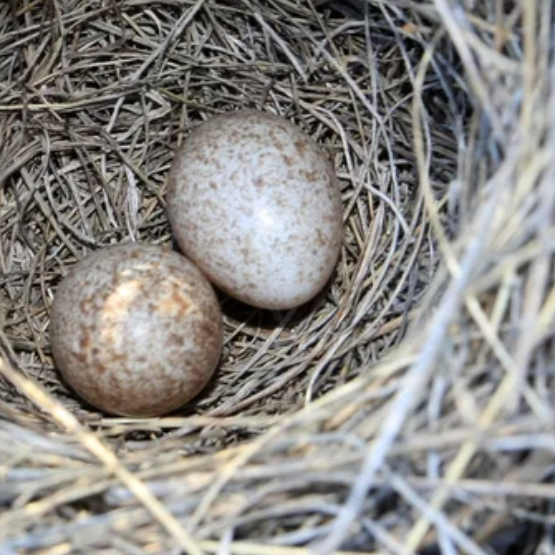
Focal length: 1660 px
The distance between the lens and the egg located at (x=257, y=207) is 15.2 centimeters.
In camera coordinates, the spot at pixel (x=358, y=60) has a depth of 15.8 centimeters.
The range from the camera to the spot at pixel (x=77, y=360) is 15.2 centimeters.
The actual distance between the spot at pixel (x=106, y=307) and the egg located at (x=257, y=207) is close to 1.7 centimeters.
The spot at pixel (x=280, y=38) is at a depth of 16.3 centimeters.
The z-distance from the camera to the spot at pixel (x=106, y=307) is 15.1 centimeters.
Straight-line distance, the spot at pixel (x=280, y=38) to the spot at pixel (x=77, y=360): 3.8 centimeters.
